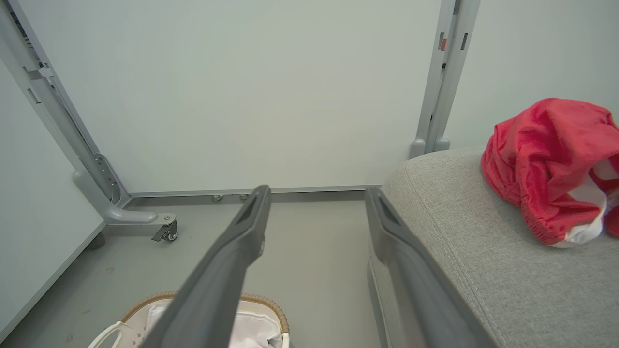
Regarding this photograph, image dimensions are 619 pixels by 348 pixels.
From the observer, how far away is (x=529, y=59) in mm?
556

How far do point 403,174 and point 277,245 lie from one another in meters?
0.443

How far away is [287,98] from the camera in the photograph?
629 mm

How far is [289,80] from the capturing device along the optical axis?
605 millimetres

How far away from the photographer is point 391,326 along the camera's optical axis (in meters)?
0.357

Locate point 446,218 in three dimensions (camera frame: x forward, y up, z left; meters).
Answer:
(0.295, -0.056, -0.172)

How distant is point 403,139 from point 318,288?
0.471 m

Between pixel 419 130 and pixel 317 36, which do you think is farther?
pixel 419 130

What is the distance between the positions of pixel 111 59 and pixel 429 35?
0.782m

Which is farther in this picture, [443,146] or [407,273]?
[443,146]

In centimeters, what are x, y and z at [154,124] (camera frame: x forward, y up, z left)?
(67.7, 14.4, 44.8)

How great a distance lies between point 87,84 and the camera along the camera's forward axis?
61.1 centimetres

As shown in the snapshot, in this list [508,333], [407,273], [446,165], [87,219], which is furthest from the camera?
[87,219]

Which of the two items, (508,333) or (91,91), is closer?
(508,333)

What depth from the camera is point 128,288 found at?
0.611 meters

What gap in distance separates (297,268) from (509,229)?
49.4cm

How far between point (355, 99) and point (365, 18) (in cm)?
18.5

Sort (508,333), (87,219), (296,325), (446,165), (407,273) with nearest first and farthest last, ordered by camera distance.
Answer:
(407,273)
(508,333)
(446,165)
(296,325)
(87,219)

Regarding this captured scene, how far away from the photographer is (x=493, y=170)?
289 millimetres

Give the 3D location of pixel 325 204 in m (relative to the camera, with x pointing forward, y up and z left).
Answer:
(0.834, -0.109, -0.057)

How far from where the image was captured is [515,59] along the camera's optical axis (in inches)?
21.98

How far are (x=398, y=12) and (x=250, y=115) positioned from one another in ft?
1.434

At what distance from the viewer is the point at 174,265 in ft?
2.187
